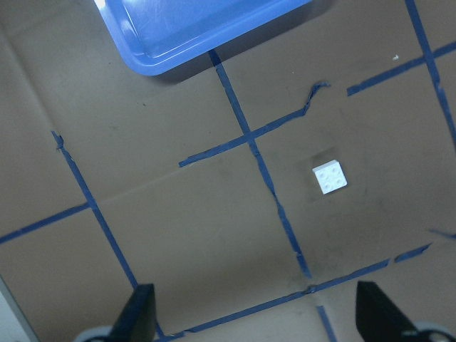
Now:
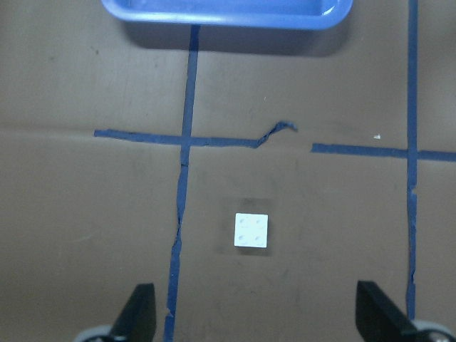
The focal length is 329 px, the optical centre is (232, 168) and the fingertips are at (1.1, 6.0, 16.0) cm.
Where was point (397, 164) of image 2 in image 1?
[419, 72]
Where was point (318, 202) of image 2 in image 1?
[369, 131]
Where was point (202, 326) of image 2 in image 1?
[324, 251]
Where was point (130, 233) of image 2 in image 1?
[244, 218]
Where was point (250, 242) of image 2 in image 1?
[334, 186]
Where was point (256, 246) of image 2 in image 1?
[340, 186]
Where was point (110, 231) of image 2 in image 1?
[229, 223]
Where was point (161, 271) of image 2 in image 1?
[278, 232]
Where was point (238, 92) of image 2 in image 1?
[269, 78]
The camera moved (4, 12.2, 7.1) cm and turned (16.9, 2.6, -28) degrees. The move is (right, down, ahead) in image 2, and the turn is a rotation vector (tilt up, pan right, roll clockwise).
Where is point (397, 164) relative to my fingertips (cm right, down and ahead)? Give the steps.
Same point in image 1: (419, 72)
Lens distortion: small
Without the rotation = (419, 72) rotated by (-16.9, -2.6, 28) degrees = (399, 261)
Parallax in y = 261 - 164 = 97 px
Pixels from centre = 261 - 168 = 93 px
Depth = (focal length · move down - pixels from centre · move ahead) / parallax = (329 · 12.2 - 93 · 7.1) / 97 = (4013.8 - 660.3) / 97 = 3353.5 / 97 = 34.6 cm
Right of the camera = (x - centre x) · depth / focal length = (397 - 232) · 34.6 / 329 = 17.4 cm
Down from the camera = (y - centre y) · depth / focal length = (164 - 168) · 34.6 / 329 = -0.4 cm
From the fingertips = (right, down, depth) - fingertips = (17.4, -0.4, 34.6) - (1.1, 6.0, 16.0) = (16.3, -6.4, 18.6) cm
Between the fingers? no
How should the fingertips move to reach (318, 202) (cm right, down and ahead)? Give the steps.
Same point in image 1: (369, 131)
Lens distortion: small
Without the rotation = (369, 131) rotated by (-16.9, -2.6, 28) degrees = (335, 292)
Parallax in y = 292 - 202 = 90 px
Pixels from centre = 292 - 168 = 124 px
Depth = (focal length · move down - pixels from centre · move ahead) / parallax = (329 · 12.2 - 124 · 7.1) / 90 = (4013.8 - 880.4) / 90 = 3133.4 / 90 = 34.8 cm
Right of the camera = (x - centre x) · depth / focal length = (318 - 232) · 34.8 / 329 = 9.1 cm
Down from the camera = (y - centre y) · depth / focal length = (202 - 168) · 34.8 / 329 = 3.6 cm
From the fingertips = (right, down, depth) - fingertips = (9.1, 3.6, 34.8) - (1.1, 6.0, 16.0) = (8.0, -2.4, 18.8) cm
Between the fingers? no
